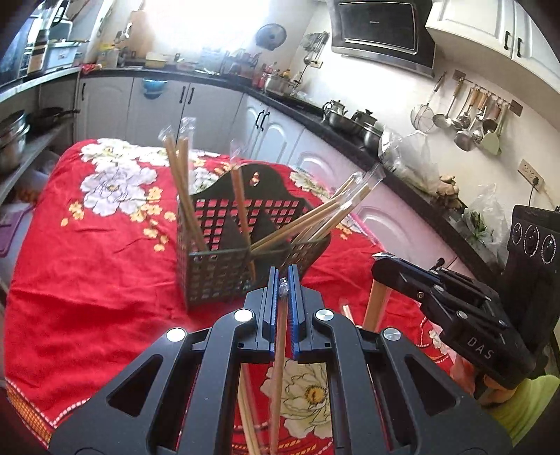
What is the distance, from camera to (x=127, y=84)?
0.911 m

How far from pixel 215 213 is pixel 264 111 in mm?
1121

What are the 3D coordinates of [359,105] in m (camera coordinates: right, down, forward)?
(0.534, -0.788, 1.216)

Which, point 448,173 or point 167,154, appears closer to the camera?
point 167,154

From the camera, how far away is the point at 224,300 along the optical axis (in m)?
0.259

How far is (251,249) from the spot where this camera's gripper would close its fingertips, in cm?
8.6

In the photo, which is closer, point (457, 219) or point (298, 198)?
point (298, 198)

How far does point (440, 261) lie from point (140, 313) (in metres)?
0.631

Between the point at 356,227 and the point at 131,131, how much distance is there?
5.037 feet

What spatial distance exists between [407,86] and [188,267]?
1.388m

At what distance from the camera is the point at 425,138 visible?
0.534 meters

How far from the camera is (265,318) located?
79 millimetres

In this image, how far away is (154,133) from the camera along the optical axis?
1.266 meters

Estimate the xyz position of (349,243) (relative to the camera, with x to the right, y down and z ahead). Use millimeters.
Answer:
(157, 45, 470)

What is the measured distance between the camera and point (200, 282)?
0.209 metres

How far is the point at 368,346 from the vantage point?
66 millimetres

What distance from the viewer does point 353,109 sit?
4.140ft

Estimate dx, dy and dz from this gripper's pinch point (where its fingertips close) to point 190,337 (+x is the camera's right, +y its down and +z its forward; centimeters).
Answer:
(-3.2, 0.7, -6.4)

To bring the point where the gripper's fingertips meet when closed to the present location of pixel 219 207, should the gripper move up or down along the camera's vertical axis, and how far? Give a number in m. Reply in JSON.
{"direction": "up", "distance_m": 0.053}

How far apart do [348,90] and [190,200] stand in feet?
5.009

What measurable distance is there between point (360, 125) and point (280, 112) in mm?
433

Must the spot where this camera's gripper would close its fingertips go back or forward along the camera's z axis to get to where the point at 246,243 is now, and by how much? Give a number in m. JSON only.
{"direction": "forward", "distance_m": 0.083}

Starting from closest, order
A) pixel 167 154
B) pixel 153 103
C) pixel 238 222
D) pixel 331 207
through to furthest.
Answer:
1. pixel 167 154
2. pixel 331 207
3. pixel 238 222
4. pixel 153 103

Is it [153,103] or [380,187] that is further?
[153,103]

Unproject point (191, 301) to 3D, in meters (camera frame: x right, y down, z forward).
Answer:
(-0.103, 0.092, 0.226)

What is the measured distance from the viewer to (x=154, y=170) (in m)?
0.389

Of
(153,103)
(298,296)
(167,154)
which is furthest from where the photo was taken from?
(153,103)
